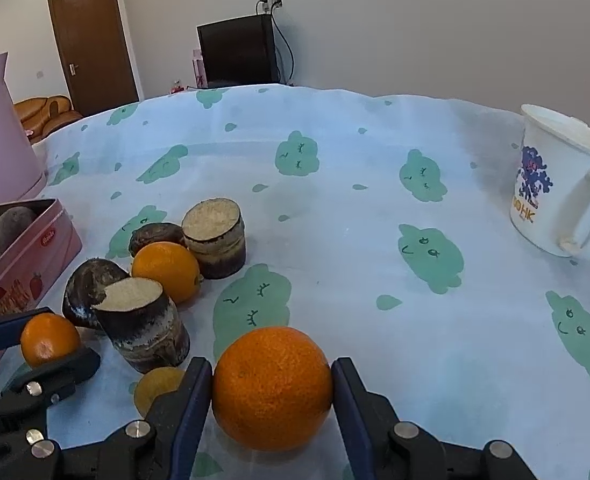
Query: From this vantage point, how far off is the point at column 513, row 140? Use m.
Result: About 0.280 m.
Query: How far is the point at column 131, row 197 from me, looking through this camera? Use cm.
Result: About 29.3 cm.
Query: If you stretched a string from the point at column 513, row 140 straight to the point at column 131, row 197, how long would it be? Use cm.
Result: About 39.3 cm.
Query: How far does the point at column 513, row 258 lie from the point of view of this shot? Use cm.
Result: About 20.2 cm.
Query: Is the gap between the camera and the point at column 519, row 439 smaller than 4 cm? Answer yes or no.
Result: No.
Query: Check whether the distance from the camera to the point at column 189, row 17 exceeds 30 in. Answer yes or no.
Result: Yes.
